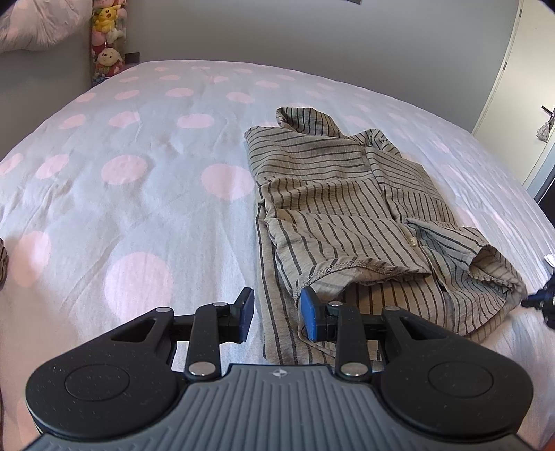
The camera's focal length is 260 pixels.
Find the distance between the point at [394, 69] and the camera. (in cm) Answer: 147.4 centimeters
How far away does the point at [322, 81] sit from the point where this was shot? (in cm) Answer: 87.8 centimeters
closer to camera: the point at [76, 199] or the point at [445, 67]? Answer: the point at [76, 199]
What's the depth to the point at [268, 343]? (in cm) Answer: 18.8 centimeters
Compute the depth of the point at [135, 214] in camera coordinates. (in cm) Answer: 26.1 centimeters
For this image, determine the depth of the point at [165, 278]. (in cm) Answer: 22.1 centimeters
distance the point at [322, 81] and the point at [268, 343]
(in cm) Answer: 97.8 centimeters
